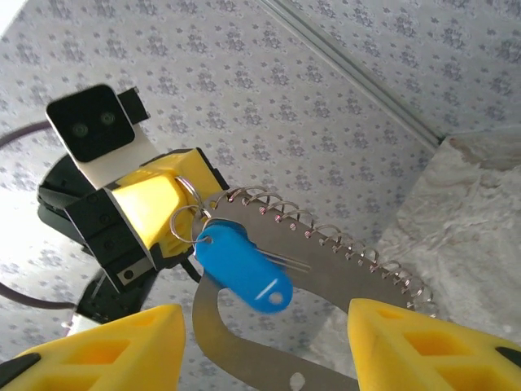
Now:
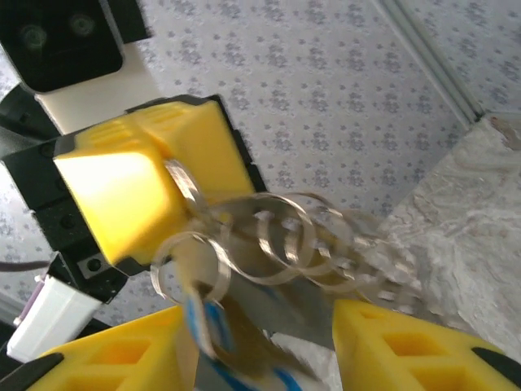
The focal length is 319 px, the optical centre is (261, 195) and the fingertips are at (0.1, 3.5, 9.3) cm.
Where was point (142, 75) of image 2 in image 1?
[146, 143]
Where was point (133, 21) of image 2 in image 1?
[138, 110]
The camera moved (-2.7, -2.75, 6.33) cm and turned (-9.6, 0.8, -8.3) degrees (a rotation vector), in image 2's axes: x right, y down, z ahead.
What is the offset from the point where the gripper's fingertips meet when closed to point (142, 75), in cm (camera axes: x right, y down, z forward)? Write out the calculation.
Same point in image 1: (146, 143)
Lens distortion: small
Without the rotation = (146, 143) rotated by (9.6, -0.8, 8.3) degrees = (149, 68)
Parallax in x = 149 - 142 = 7 px, too small to triangulate
Depth by eye ≈ 15.1 cm
Right of the camera = (x - centre x) × depth / focal length = (142 - 261) × 15.1 / 319 = -5.6 cm
Down from the camera = (y - centre y) × depth / focal length = (75 - 195) × 15.1 / 319 = -5.7 cm
Offset = (right, down, depth) - fingertips = (-5.6, -5.7, 15.1) - (0.1, 3.5, 9.3) = (-5.7, -9.2, 5.8) cm
Between the fingers? no
